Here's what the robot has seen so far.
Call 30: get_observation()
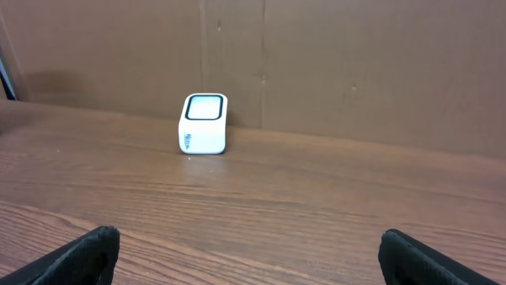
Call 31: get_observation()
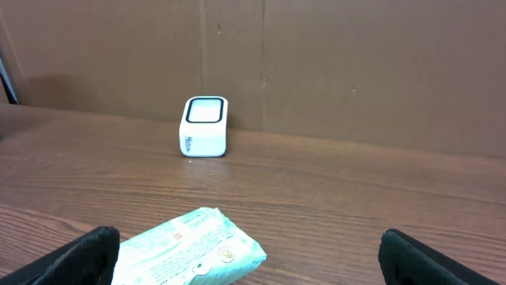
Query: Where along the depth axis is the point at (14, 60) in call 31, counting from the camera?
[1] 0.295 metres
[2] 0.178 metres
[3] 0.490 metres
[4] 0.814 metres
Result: 4
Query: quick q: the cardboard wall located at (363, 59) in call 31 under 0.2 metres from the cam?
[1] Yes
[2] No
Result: 2
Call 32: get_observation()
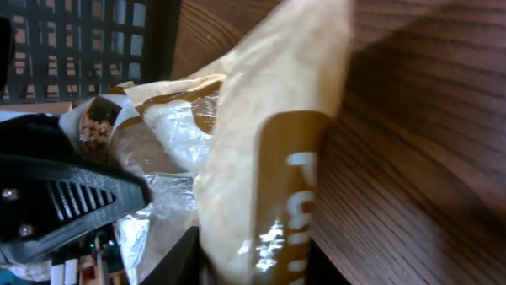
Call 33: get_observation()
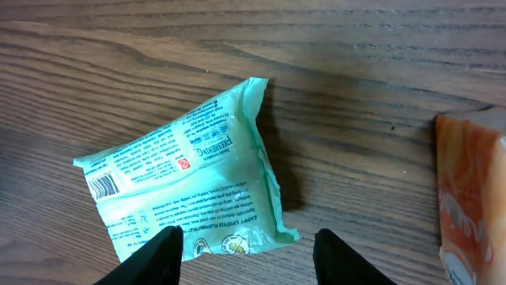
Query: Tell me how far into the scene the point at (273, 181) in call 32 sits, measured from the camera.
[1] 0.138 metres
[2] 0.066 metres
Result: 2
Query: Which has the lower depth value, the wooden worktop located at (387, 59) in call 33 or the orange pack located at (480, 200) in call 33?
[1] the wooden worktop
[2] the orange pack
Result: 2
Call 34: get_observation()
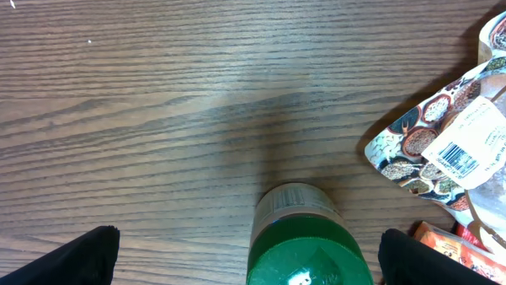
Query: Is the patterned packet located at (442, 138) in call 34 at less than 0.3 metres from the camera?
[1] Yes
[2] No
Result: 1
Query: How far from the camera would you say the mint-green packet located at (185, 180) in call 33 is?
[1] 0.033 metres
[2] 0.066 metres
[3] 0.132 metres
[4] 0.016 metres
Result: 3
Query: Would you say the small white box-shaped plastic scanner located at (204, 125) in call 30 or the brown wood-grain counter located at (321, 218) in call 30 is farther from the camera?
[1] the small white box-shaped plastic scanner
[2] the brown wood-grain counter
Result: 1
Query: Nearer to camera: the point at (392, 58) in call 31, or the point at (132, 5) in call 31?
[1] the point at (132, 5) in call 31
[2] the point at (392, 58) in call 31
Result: 2
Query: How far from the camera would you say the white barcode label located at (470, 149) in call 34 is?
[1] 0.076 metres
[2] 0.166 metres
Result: 2
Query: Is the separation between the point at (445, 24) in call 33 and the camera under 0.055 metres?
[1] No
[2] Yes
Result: 1
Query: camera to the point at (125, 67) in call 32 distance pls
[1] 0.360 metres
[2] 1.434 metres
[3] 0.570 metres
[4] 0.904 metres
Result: 1
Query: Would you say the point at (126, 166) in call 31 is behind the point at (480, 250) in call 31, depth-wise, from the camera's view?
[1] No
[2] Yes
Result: 2
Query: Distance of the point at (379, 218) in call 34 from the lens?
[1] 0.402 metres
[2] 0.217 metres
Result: 2
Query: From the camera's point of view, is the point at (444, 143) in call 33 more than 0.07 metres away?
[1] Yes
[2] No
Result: 1
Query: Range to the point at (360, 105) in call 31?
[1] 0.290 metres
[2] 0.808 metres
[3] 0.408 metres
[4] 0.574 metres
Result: 4
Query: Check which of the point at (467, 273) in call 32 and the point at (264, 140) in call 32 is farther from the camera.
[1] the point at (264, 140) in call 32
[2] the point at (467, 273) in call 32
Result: 2
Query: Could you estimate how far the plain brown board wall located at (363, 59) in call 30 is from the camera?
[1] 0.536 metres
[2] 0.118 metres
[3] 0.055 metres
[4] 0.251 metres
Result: 1
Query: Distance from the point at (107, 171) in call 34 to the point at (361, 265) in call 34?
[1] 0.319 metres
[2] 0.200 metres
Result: 2
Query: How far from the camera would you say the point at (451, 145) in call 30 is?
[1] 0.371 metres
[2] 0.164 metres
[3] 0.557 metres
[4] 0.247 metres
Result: 3
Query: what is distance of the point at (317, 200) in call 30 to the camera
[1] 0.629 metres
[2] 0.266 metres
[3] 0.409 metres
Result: 3
